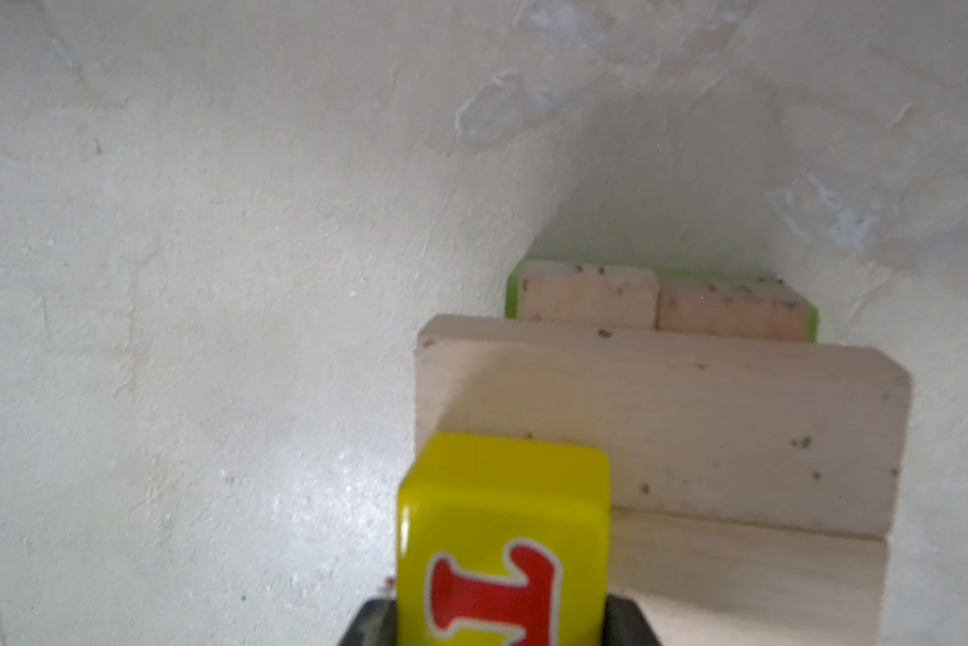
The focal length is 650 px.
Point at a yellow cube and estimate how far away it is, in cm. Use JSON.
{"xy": [501, 507], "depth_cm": 8.9}
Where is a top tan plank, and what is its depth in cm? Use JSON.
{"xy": [750, 431], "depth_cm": 9.9}
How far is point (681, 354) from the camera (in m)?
0.100
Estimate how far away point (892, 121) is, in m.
0.141
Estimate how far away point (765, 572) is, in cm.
10.2
